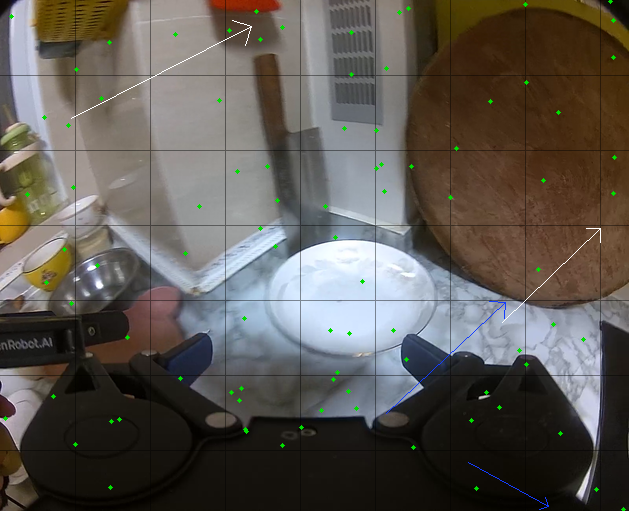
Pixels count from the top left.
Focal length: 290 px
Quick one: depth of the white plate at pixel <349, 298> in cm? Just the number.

37.7

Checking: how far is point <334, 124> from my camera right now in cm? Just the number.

37.8

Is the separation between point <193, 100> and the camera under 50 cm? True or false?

True.

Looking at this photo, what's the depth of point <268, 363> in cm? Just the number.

30.8

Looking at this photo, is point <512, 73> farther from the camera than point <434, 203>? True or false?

False.

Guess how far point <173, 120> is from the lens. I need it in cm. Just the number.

24.0

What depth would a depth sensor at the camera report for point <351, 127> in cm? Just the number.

36.6

